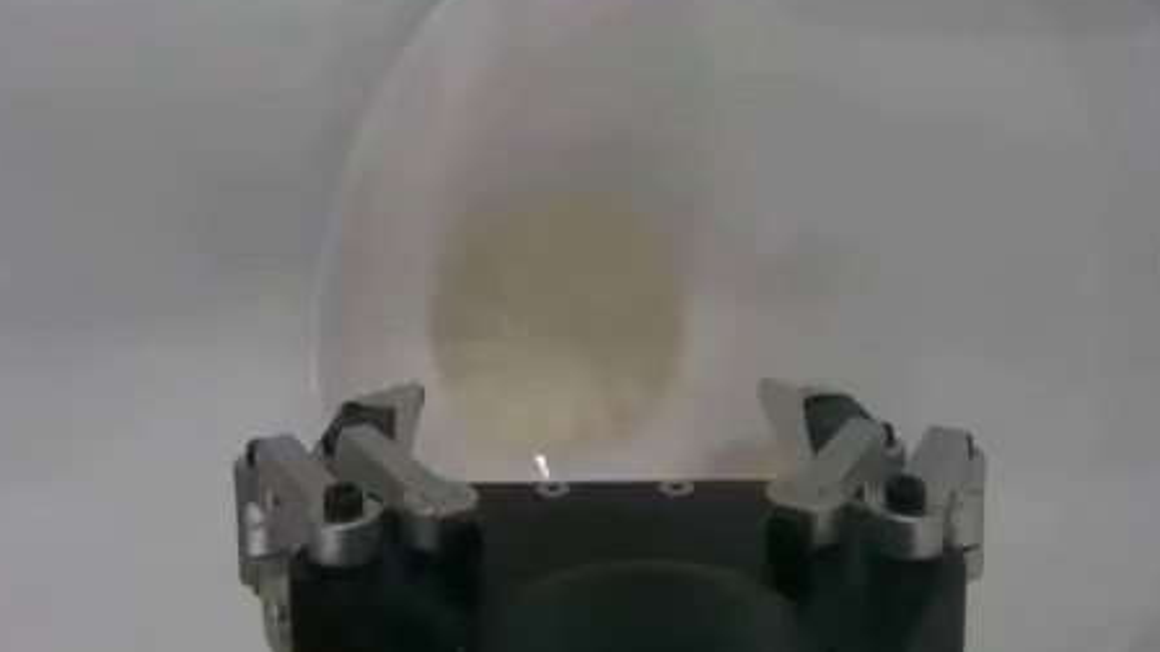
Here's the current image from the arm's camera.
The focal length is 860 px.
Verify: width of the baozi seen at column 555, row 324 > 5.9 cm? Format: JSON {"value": true}
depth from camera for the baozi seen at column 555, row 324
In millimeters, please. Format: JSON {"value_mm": 275}
